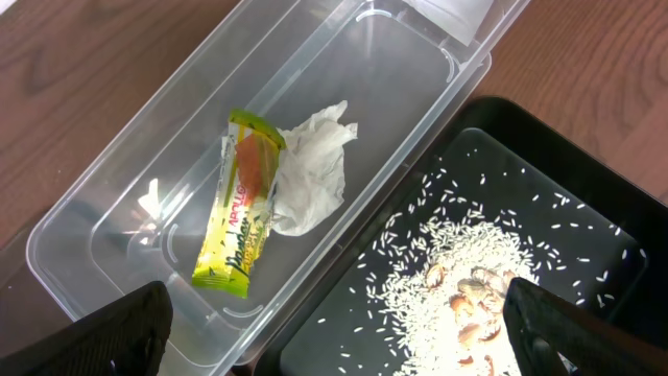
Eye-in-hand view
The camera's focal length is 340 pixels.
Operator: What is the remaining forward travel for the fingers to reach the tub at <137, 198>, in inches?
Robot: Roughly 5.5 in.
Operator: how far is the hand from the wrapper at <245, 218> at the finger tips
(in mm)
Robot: Roughly 157 mm.
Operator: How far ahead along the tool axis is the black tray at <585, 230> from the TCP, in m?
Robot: Roughly 0.150 m.
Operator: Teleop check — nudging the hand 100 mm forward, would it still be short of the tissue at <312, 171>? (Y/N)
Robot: Y.
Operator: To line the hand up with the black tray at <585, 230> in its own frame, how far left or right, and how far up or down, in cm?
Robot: Right 19.4 cm, down 6.6 cm.
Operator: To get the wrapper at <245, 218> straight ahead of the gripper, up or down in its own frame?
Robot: Down.
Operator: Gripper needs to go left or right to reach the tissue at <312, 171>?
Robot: Left.
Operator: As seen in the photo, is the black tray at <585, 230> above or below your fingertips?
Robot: Above.
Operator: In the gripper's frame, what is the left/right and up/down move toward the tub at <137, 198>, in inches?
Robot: Left 5.4 in, down 1.4 in.
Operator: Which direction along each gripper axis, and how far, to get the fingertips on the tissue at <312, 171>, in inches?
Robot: Left 0.6 in, down 1.0 in, forward 6.5 in.
